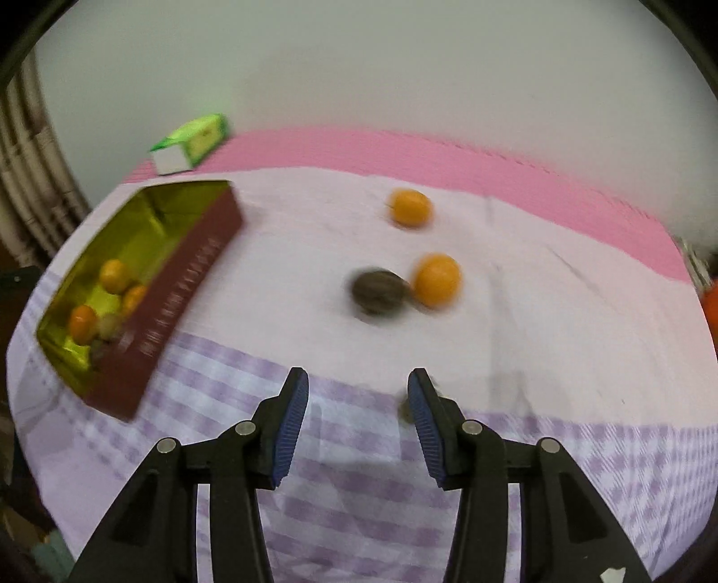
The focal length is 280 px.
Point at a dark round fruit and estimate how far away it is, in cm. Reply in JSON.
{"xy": [379, 292], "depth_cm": 17.4}
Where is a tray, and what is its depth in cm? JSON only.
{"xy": [180, 292], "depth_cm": 19.1}
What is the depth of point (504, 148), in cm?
34.2
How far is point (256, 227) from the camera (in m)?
0.259
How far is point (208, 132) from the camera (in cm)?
37.7
